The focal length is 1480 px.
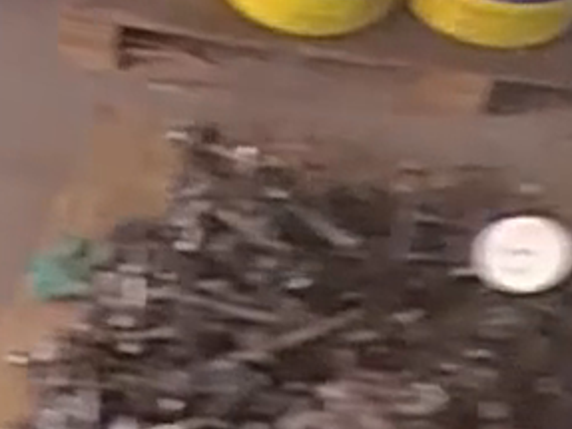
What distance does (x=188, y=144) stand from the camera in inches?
73.80

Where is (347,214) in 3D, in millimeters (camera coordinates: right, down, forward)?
(73, 0, 1784)

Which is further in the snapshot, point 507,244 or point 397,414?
point 507,244

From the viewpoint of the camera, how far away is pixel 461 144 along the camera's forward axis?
7.183ft

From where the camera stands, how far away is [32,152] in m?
2.059

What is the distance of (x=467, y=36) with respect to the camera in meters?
2.083

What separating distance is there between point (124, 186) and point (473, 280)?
18.45 inches

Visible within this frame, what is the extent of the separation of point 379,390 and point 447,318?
0.279 metres

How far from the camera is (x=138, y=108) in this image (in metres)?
2.158

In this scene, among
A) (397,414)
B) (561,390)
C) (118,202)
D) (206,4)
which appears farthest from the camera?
(206,4)

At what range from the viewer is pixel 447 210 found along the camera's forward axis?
177.4 centimetres

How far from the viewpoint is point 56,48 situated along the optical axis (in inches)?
82.68

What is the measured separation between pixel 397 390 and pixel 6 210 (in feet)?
2.512

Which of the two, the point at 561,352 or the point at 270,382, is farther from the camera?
the point at 561,352

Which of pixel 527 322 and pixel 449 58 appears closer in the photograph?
pixel 527 322

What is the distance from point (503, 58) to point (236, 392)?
822 mm

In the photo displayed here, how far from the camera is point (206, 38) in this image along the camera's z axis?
2.098 metres

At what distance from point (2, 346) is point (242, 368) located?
34.0 centimetres

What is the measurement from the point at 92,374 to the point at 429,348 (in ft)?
1.167

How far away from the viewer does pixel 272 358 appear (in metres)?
1.529

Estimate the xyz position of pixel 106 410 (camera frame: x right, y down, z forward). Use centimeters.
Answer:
(-18.6, 20.3, 152.1)

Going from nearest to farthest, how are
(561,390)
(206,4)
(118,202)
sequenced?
1. (561,390)
2. (118,202)
3. (206,4)

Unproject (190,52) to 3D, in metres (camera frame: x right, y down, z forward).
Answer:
(-0.136, -0.230, 2.104)
